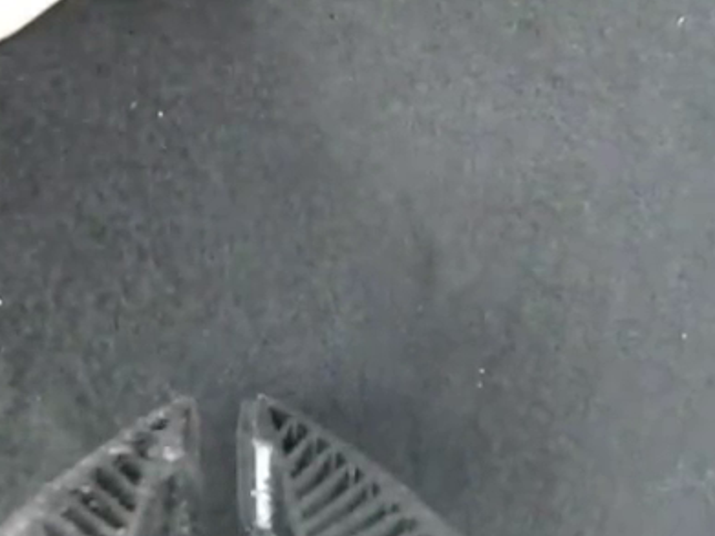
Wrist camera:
nearest pick (the spot at (x=534, y=81), the spot at (x=461, y=427)) - The spot at (x=461, y=427).
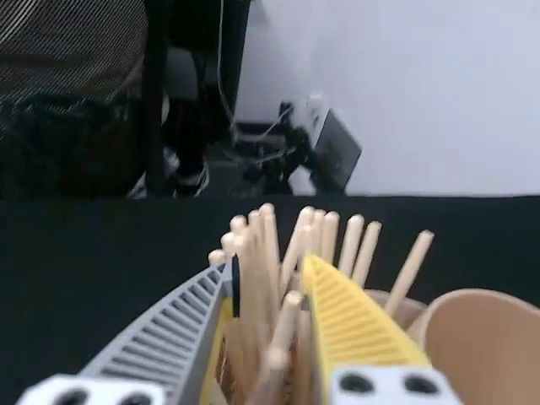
nearest pick (the spot at (x=83, y=48), the spot at (x=386, y=100)) - The spot at (x=83, y=48).
